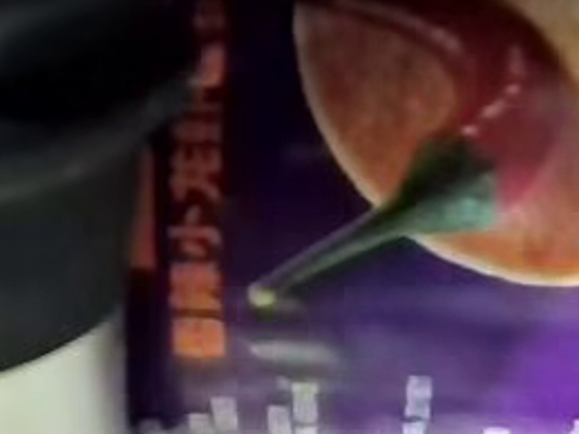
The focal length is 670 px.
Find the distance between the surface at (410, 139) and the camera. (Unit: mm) It's roughly 74mm from the lens.
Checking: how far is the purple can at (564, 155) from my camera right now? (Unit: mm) That's 74mm.
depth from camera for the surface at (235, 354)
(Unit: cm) It's about 7.6cm away.
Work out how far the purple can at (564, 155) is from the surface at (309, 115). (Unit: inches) Just about 1.1in.
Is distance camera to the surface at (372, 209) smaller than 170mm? Yes
